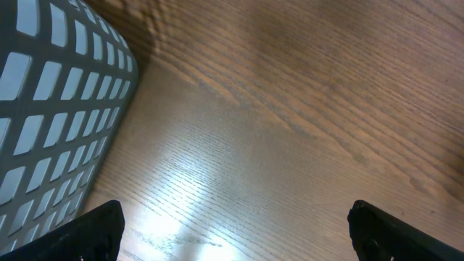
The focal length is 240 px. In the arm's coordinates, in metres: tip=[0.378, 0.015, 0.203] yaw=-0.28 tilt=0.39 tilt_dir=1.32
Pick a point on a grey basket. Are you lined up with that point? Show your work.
Grey basket: at (69, 72)
Spot straight below the gripper: (234, 145)
Offset right in the picture ~ -0.110 m
Offset up in the picture ~ 0.066 m
Picture right, in the arm's axes = (cos(yaw), sin(yaw)) = (cos(-0.28), sin(-0.28)) = (0.961, -0.276)
Picture up, in the arm's axes = (-sin(yaw), cos(yaw)) = (0.276, 0.961)
Move = offset right * picture right + offset up * picture up = -0.110 * (0.961, -0.276) + 0.066 * (0.276, 0.961) = (-0.087, 0.094) m
Target = tip + move = (0.378, 0.015) + (-0.087, 0.094) = (0.291, 0.109) m
Distance to move = sqrt((-0.087)**2 + 0.094**2) = 0.128 m
Lined up (within 0.02 m)? 0.128 >= 0.02, so no
